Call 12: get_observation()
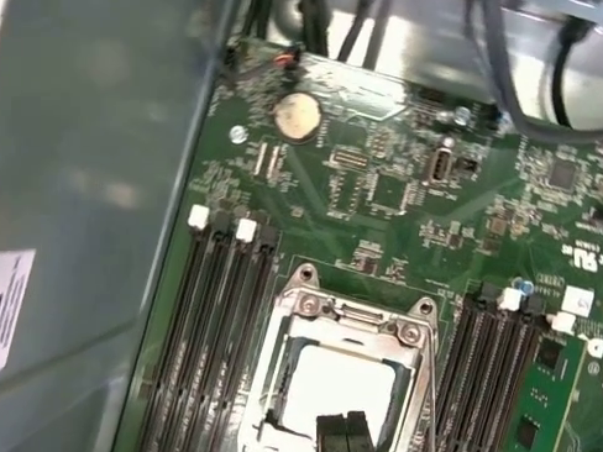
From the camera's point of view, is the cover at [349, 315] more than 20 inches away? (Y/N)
N
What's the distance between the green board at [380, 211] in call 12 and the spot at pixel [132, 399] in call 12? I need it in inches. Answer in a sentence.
The green board at [380, 211] in call 12 and the spot at pixel [132, 399] in call 12 sit about 5.5 inches from each other.
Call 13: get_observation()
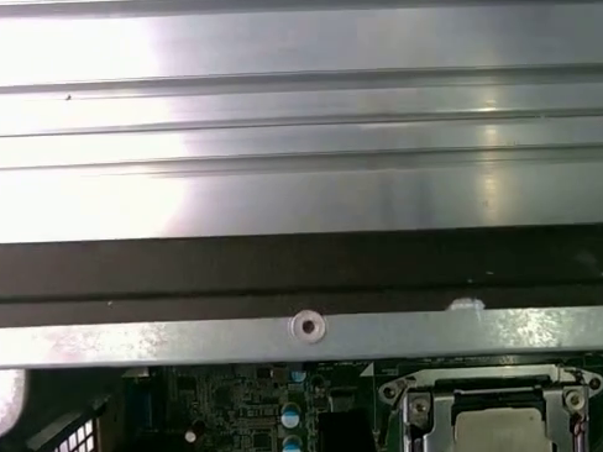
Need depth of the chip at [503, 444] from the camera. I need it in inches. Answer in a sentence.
The chip at [503, 444] is at a depth of 8.2 inches.
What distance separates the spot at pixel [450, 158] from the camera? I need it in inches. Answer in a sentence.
The spot at pixel [450, 158] has a depth from the camera of 9.9 inches.
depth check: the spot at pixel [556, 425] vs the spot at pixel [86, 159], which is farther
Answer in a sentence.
Comparing the spot at pixel [86, 159] and the spot at pixel [556, 425], the more distant object is the spot at pixel [86, 159].
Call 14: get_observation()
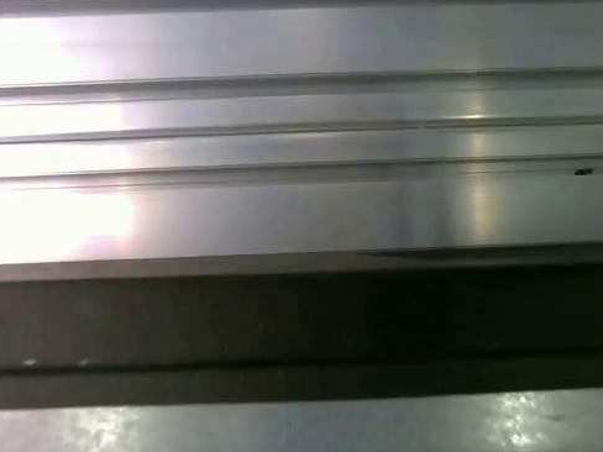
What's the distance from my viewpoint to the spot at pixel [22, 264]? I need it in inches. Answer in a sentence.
In this image, the depth of the spot at pixel [22, 264] is roughly 8.9 inches.
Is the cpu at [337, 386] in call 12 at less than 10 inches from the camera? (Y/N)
Y
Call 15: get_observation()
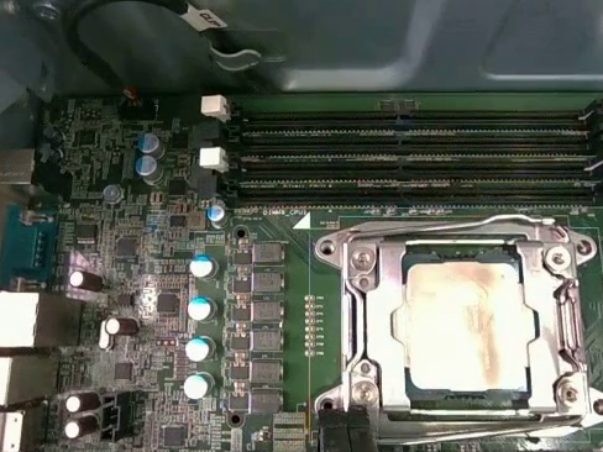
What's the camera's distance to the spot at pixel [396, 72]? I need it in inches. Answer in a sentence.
From where the picture was taken, the spot at pixel [396, 72] is about 7.4 inches away.
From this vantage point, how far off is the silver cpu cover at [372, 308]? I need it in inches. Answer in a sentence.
The estimated depth of the silver cpu cover at [372, 308] from the camera is 6.7 inches.
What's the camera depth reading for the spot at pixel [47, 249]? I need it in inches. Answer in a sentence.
Along the camera's viewing axis, the spot at pixel [47, 249] is 7.2 inches out.
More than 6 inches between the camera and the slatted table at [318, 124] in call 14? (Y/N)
Y
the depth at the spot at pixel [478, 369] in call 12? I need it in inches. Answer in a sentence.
The estimated depth of the spot at pixel [478, 369] in call 12 from the camera is 8.4 inches.
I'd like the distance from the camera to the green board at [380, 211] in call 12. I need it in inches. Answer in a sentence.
The green board at [380, 211] in call 12 is at a depth of 8.7 inches.
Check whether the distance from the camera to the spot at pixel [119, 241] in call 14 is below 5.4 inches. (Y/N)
N
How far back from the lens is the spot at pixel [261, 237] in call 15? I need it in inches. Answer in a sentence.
Seen from the camera, the spot at pixel [261, 237] in call 15 lies at a depth of 7.2 inches.
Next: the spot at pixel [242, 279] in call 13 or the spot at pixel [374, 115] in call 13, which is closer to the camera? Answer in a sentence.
Between the spot at pixel [242, 279] in call 13 and the spot at pixel [374, 115] in call 13, the one more in the foreground is the spot at pixel [242, 279] in call 13.
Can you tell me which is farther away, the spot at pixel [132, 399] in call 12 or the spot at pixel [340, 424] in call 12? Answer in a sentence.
Checking the spot at pixel [132, 399] in call 12 against the spot at pixel [340, 424] in call 12, the farther from the camera turns out to be the spot at pixel [132, 399] in call 12.
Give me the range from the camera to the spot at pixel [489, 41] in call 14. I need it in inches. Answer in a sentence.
The range from the camera to the spot at pixel [489, 41] in call 14 is 8.8 inches.
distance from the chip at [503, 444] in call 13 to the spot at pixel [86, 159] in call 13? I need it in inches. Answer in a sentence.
Measured point to point, the chip at [503, 444] in call 13 and the spot at pixel [86, 159] in call 13 are 9.4 inches apart.
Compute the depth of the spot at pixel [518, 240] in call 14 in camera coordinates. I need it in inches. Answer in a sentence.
The spot at pixel [518, 240] in call 14 appears at a camera distance of 8.9 inches.
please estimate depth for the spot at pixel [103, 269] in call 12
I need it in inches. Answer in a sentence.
Along the camera's viewing axis, the spot at pixel [103, 269] in call 12 is 6.4 inches out.
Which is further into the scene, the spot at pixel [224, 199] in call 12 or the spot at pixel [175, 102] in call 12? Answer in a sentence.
Between the spot at pixel [224, 199] in call 12 and the spot at pixel [175, 102] in call 12, the greater distance from the camera belongs to the spot at pixel [224, 199] in call 12.
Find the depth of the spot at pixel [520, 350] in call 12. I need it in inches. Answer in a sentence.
Along the camera's viewing axis, the spot at pixel [520, 350] in call 12 is 8.3 inches out.
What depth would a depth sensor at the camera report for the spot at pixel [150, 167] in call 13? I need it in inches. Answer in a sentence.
The spot at pixel [150, 167] in call 13 is at a depth of 9.9 inches.
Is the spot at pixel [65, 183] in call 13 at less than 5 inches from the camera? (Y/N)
N
